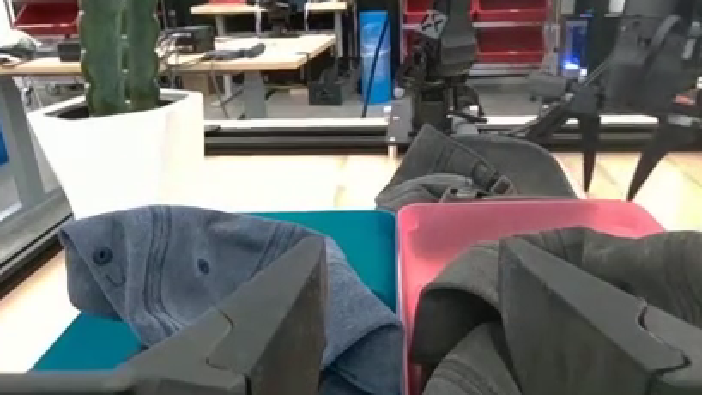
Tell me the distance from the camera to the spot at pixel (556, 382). Close to 8.1 cm.
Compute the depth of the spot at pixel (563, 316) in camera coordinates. Looks like 7.7 cm.
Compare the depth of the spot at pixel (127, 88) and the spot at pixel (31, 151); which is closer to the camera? The spot at pixel (127, 88) sits closer.
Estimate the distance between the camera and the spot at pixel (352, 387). It's 25.7 cm away.
